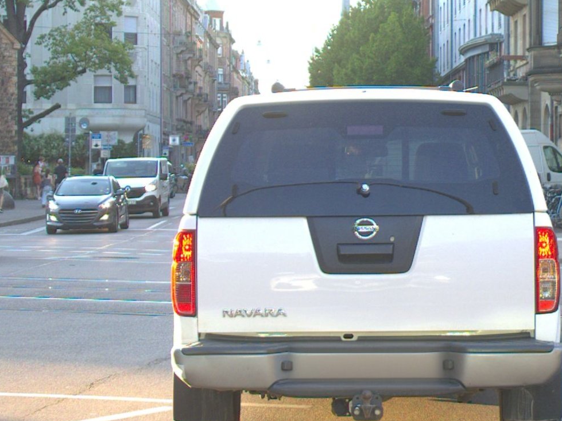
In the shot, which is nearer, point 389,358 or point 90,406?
point 389,358

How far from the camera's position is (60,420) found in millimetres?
11337

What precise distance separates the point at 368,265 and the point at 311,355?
0.45m

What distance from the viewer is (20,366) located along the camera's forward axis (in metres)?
14.3

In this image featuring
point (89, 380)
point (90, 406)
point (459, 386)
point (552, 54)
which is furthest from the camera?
point (552, 54)

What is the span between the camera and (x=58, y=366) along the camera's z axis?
14387 millimetres

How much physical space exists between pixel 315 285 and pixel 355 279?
18 centimetres

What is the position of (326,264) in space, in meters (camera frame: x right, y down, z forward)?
(0.19, 0.23, 8.38)

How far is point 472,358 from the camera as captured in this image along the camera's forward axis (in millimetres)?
8399

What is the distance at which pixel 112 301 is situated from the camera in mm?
21185

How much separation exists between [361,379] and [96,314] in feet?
36.8

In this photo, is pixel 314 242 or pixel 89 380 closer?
pixel 314 242

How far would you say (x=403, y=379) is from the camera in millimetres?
8365

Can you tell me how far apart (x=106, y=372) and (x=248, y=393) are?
5.74m

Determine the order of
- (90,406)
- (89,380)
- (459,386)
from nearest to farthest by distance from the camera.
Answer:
(459,386) → (90,406) → (89,380)

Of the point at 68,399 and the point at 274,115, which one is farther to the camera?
the point at 68,399

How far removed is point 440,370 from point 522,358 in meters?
0.36

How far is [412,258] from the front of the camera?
27.4 ft

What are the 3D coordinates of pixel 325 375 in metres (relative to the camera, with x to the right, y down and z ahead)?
(0.19, 0.70, 8.37)

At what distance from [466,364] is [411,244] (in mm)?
564

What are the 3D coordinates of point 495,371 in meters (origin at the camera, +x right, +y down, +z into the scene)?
(0.91, 0.68, 8.32)

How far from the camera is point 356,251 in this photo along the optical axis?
838 centimetres

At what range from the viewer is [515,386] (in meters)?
8.27
